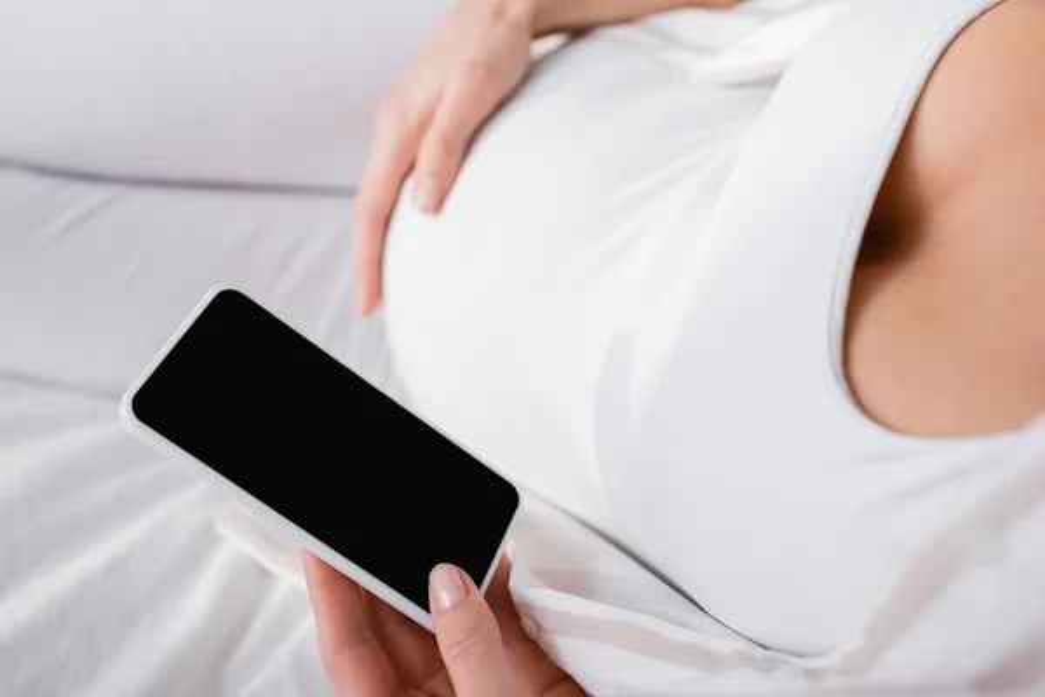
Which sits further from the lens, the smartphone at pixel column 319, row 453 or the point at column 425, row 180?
point at column 425, row 180
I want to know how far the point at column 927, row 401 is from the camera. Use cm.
48.3
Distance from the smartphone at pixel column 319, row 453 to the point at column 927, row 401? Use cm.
21.5
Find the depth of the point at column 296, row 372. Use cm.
54.2
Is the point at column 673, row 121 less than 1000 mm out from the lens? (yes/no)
Yes.
